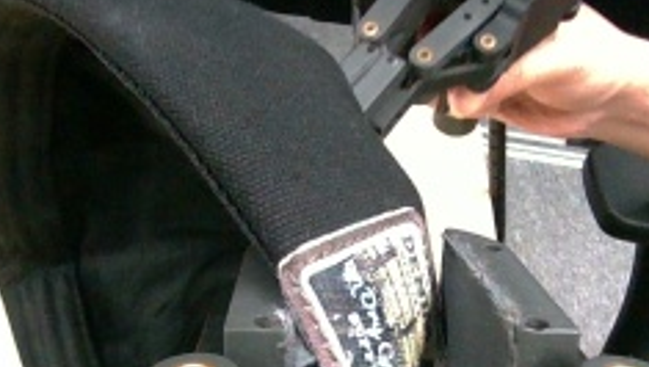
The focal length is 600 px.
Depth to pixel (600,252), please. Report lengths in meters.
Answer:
Maybe 1.295 m.
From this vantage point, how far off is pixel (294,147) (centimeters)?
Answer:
Roughly 9.3 cm.
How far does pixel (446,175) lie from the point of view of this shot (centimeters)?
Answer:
I'd estimate 42.4 cm.
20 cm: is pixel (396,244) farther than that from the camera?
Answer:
No.
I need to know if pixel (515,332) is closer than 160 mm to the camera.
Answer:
Yes.
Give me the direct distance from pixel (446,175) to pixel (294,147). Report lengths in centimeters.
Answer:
Estimated: 34.3 cm.
